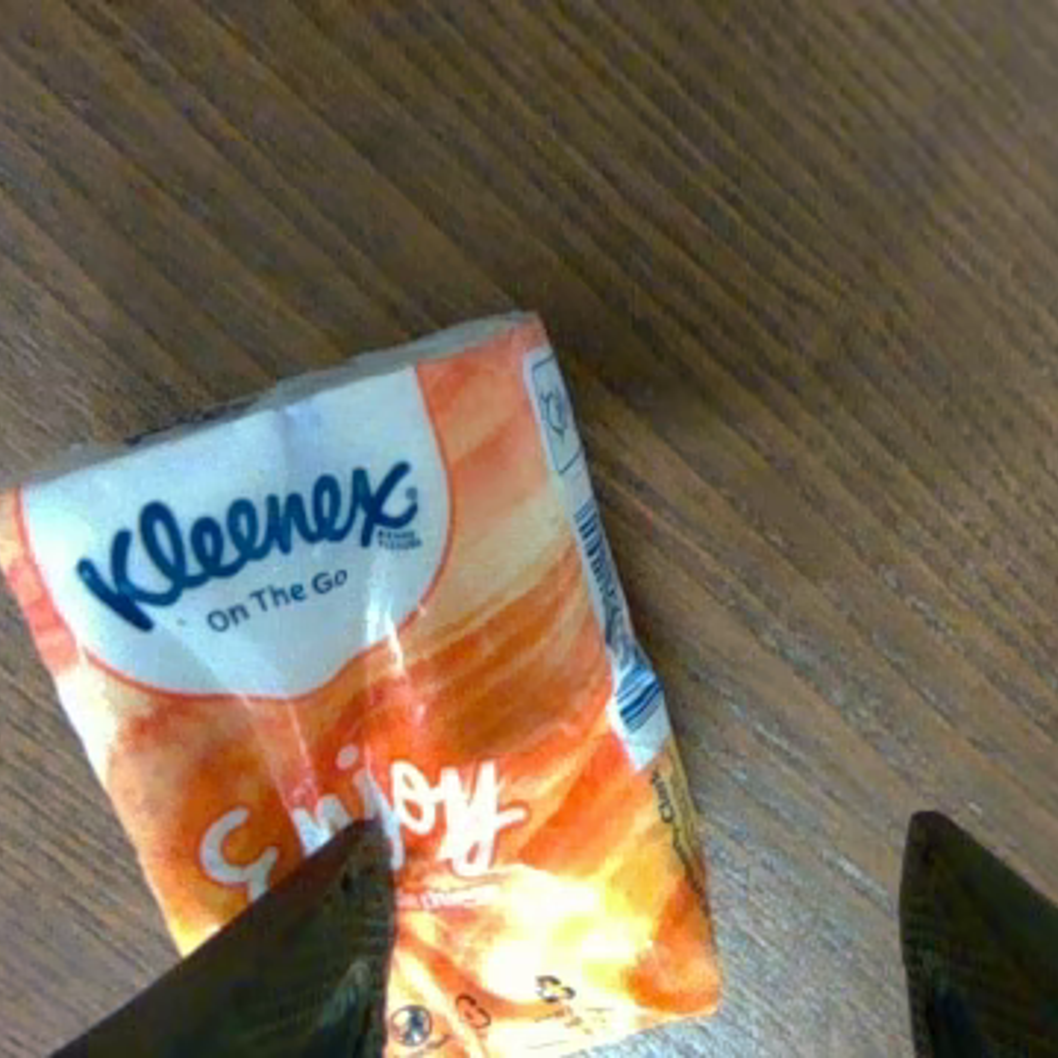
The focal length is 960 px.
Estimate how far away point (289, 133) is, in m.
0.109
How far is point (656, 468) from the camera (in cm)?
11.9
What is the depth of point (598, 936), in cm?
10.2
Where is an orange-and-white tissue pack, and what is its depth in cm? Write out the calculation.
Location: (315, 583)
Endpoints: (118, 816), (639, 651)
Size in the image = √((639 - 118)² + (816 - 651)²) = 547 px
Actual size ≈ 5.3 cm
Distance from the camera = focal length · actual size / size in the image = 960 · 5.3 / 547 = 9.3 cm
